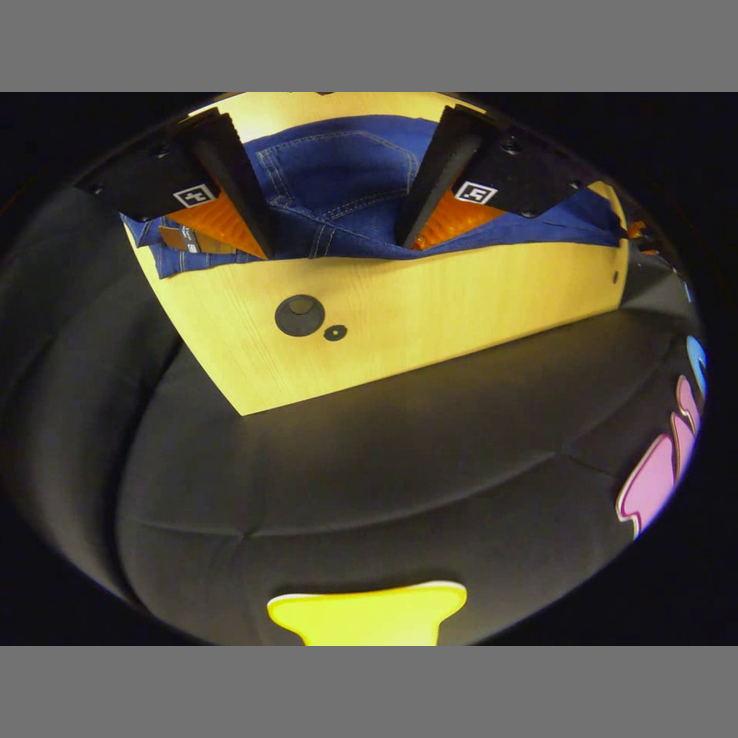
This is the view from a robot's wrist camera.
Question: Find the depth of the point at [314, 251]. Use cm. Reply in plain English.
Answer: Looking through the camera, the point at [314, 251] is about 16.9 cm away.

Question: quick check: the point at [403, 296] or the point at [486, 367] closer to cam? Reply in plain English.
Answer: Weighing the point at [403, 296] against the point at [486, 367] for camera distance, the nearer is the point at [403, 296].

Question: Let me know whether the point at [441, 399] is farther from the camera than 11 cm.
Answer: yes

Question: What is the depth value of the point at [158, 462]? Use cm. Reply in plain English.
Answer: The scene depth at the point at [158, 462] is 21.2 cm.

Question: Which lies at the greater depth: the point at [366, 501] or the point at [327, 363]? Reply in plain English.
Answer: Of the two, the point at [366, 501] and the point at [327, 363], the farther is the point at [327, 363].

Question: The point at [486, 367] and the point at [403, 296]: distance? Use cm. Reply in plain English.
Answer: The segment joining the point at [486, 367] and the point at [403, 296] has a length of 16.0 cm.

